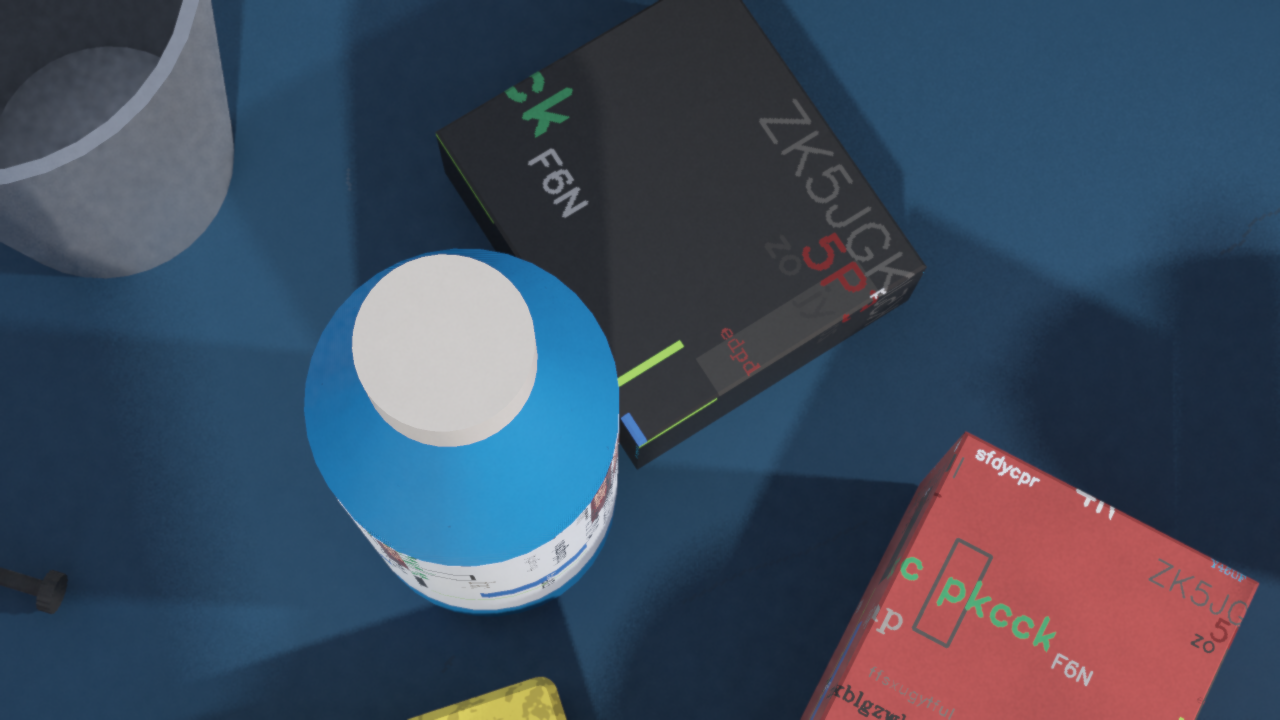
Distance of the box at (684, 211) from the lens in centimeters?
Answer: Approximately 46.0 cm.
Distance of the bottle at (469, 427) from the lens in centimeters?
Answer: Approximately 33.1 cm.
Distance of the spot at pixel (405, 703) from the lens in centimeters?
Answer: Approximately 46.4 cm.
Distance of the spot at pixel (400, 252) from the lens in centimeters?
Answer: Approximately 48.9 cm.
Distance of the spot at pixel (973, 567) from the lens in centimeters?
Answer: Approximately 40.9 cm.
Distance of the spot at pixel (1156, 341) from the lens in centimeters?
Answer: Approximately 48.7 cm.
distance from camera to the spot at pixel (631, 236) in centimeters?
Answer: The camera is 45.9 cm from the spot at pixel (631, 236).
